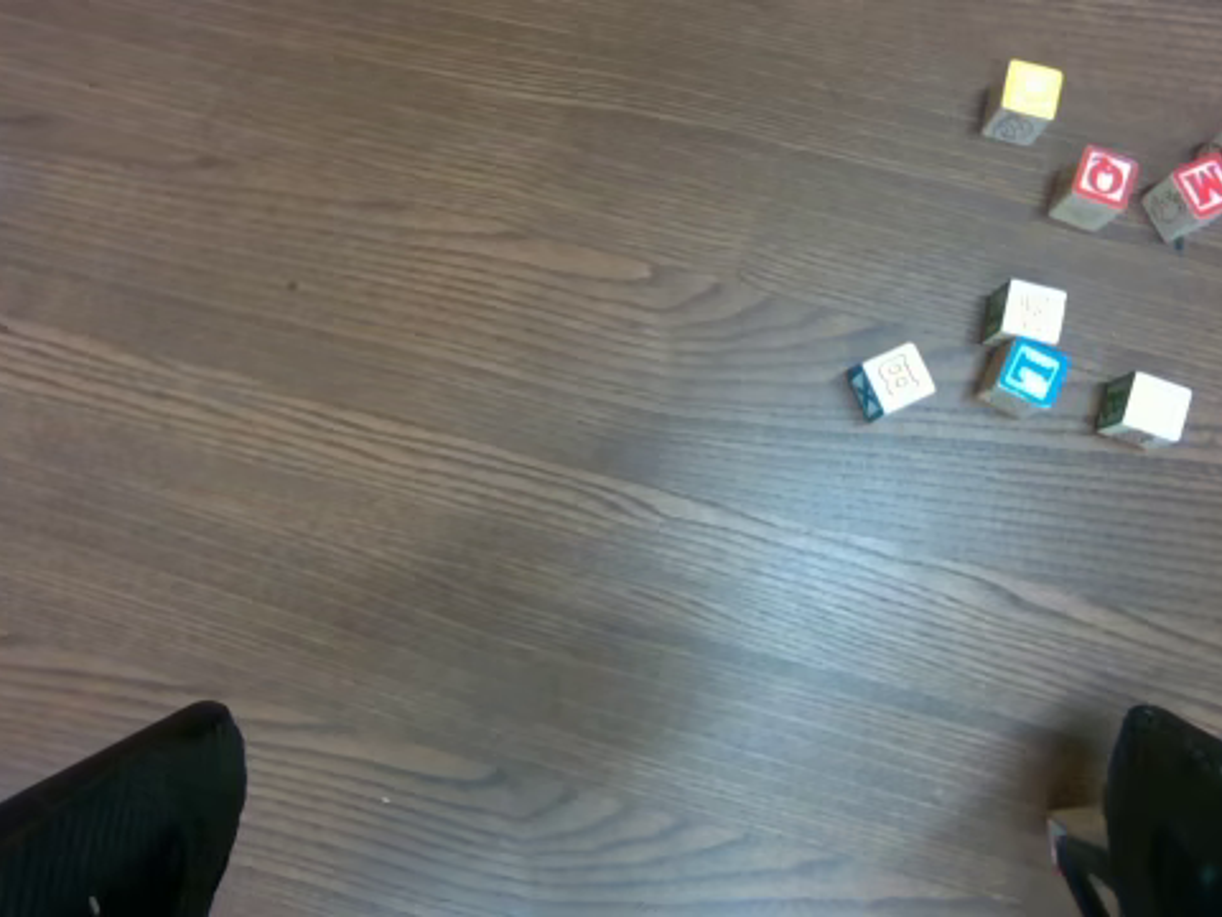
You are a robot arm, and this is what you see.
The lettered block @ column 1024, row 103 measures 1.4 inches across.
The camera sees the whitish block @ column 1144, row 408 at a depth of 16.8 inches.
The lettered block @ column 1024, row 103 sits 17.7 inches from the camera.
